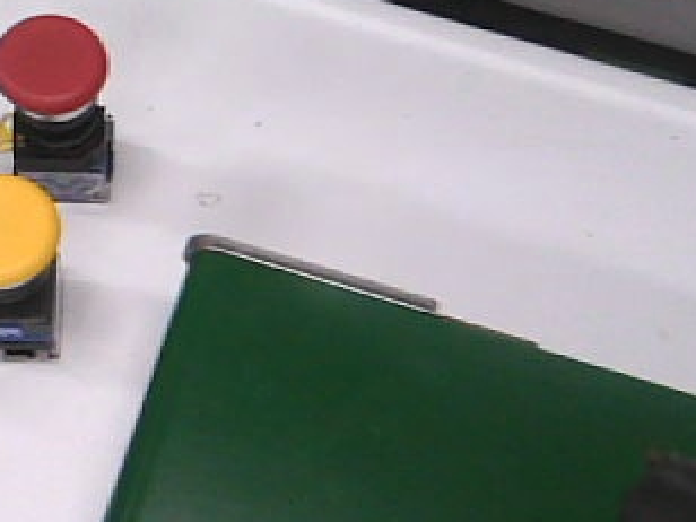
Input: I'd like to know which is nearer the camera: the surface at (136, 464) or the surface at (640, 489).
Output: the surface at (640, 489)
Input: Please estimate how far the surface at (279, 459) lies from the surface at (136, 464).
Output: approx. 41 millimetres
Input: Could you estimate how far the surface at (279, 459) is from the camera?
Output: approx. 318 millimetres
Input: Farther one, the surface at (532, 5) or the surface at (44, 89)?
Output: the surface at (532, 5)
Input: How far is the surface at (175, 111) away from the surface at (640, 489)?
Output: approx. 353 millimetres
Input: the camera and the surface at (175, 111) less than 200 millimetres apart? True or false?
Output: false
